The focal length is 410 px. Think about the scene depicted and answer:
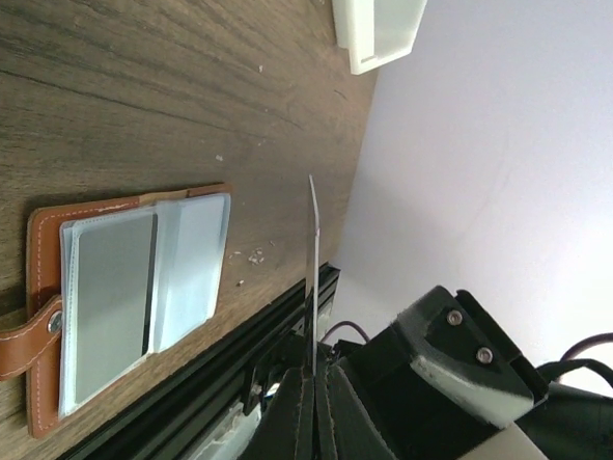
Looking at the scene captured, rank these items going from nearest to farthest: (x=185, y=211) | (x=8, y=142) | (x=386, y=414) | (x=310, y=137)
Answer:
(x=8, y=142) < (x=386, y=414) < (x=185, y=211) < (x=310, y=137)

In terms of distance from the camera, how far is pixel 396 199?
764 mm

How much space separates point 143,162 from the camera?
0.690 feet

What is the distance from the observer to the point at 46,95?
0.152 m

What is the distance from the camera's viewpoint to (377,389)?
0.204 metres

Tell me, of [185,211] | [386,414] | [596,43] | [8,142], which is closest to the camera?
[8,142]

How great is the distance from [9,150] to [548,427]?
29.4cm

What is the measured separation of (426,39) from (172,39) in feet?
2.039

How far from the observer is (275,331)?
1.607 feet

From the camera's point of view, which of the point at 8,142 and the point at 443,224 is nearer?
the point at 8,142

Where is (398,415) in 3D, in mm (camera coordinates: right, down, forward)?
(45, 90, 194)

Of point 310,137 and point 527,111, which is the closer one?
point 310,137

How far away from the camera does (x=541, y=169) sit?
68.3 cm

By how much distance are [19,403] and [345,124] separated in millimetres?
497

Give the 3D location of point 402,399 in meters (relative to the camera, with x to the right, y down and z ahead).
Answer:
(0.048, 0.083, 0.197)

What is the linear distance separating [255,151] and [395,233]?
0.496m

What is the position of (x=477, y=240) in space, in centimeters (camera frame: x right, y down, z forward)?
(31.1, 1.9, 73.1)

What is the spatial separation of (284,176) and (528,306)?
0.559 meters

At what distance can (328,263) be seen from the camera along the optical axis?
2.677 feet

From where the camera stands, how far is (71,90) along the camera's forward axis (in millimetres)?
162

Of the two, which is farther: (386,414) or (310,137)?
(310,137)

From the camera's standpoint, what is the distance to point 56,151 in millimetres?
162

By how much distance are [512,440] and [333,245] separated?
547 mm
